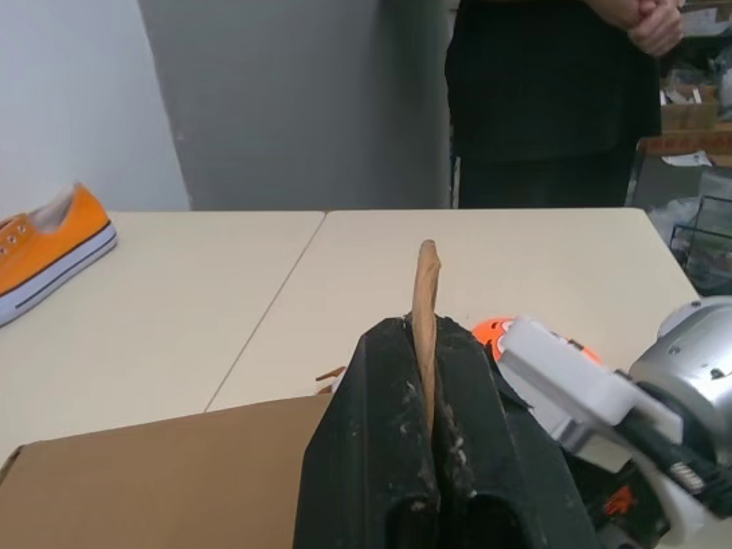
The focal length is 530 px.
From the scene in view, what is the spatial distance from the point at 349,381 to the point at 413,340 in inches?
0.47

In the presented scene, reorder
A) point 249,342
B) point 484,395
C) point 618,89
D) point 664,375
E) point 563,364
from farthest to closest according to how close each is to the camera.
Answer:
1. point 618,89
2. point 249,342
3. point 664,375
4. point 563,364
5. point 484,395

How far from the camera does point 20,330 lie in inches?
20.09

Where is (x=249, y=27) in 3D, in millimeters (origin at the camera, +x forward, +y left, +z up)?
(902, 197, 417)

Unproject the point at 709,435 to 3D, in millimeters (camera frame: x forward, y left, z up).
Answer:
(186, -123, -58)

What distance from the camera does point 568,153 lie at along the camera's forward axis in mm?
881

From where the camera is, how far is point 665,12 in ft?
2.425

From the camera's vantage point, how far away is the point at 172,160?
0.987 m

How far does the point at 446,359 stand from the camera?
0.073m

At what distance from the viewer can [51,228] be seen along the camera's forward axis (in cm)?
61.2

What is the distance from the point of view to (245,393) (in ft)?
1.347

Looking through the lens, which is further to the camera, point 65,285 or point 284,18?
point 284,18

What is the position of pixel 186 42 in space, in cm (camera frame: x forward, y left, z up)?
(90.9, 30.6, 39.5)

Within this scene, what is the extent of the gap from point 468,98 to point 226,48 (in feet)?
1.380

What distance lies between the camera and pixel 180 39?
0.906 metres

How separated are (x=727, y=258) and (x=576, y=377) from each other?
1.528 meters

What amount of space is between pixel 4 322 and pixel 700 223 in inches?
60.77

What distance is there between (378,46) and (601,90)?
39.4 cm

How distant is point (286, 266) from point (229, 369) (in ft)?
0.570

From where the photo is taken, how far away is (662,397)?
20.1cm

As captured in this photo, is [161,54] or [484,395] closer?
[484,395]

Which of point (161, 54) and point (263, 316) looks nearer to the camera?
point (263, 316)

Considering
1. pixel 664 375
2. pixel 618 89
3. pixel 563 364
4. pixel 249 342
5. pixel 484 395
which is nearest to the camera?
pixel 484 395
